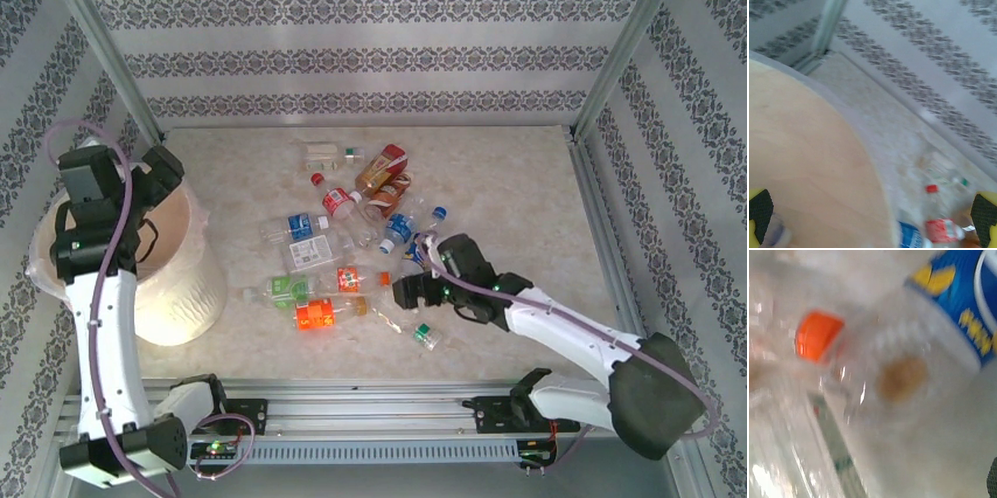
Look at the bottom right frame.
the orange-capped bottle at (819, 336) distance from fingertips (centimetres): 8.6
